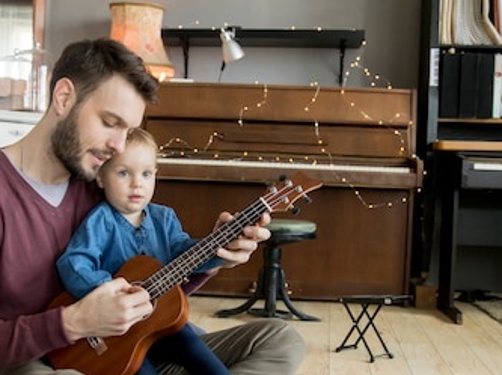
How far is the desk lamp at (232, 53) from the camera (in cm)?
384.4
